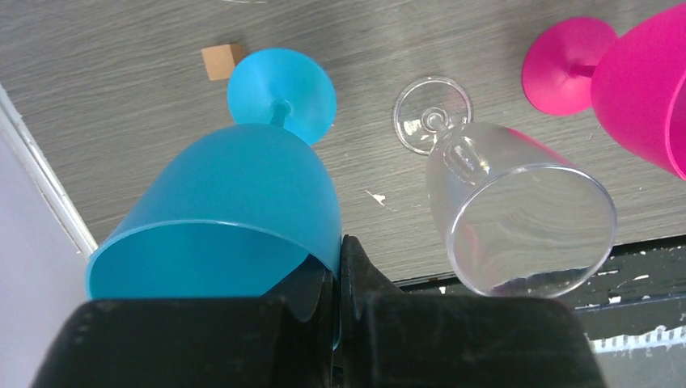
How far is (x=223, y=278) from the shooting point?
149 mm

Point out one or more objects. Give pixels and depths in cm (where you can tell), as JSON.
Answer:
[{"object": "worktop", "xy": [121, 73], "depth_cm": 31.1}, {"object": "clear glass", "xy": [518, 210]}, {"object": "blue wine glass", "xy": [242, 185]}]

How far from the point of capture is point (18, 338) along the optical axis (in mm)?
367

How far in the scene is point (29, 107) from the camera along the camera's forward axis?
331 millimetres

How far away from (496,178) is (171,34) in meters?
0.299

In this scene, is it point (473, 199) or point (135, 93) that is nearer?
point (473, 199)

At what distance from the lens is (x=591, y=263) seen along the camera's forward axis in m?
0.117

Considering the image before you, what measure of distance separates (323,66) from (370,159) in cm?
9.2

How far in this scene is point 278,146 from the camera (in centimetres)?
13.2

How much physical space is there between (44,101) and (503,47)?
0.417m

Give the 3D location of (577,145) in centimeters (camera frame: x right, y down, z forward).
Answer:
(20.6, -4.3, 30.5)

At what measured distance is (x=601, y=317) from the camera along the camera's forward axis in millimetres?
371

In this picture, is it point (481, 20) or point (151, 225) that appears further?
point (481, 20)

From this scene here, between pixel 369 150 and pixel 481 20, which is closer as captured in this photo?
pixel 481 20

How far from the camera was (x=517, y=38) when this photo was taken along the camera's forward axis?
275 millimetres

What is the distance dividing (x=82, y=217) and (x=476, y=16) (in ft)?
1.430

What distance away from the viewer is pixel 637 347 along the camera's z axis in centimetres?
38.3

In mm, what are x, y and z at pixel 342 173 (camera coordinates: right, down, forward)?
(0, -21, 333)
